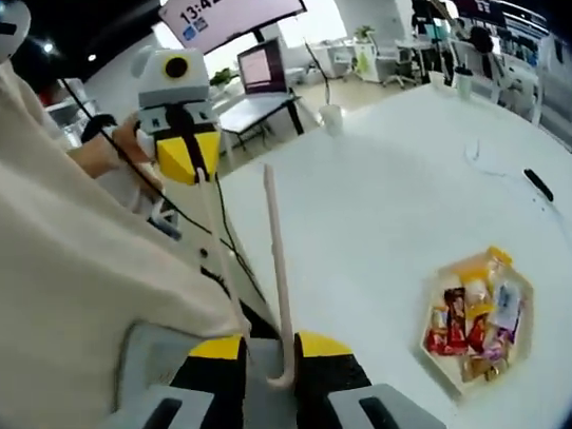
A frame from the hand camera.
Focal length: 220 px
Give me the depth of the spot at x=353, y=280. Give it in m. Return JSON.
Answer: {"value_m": 0.330}
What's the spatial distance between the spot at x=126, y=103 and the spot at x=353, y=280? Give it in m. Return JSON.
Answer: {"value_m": 4.764}
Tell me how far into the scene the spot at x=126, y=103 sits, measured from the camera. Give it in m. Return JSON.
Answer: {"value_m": 3.095}
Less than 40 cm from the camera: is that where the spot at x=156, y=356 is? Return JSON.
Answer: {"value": true}
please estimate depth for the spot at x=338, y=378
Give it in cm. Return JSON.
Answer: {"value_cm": 6.2}
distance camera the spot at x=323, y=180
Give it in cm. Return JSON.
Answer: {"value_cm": 52.4}
